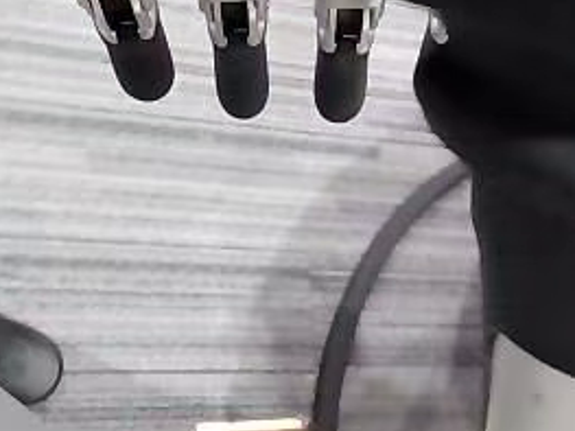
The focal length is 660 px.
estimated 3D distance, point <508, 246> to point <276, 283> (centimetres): 54
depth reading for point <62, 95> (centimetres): 61
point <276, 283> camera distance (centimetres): 61
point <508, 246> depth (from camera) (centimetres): 7
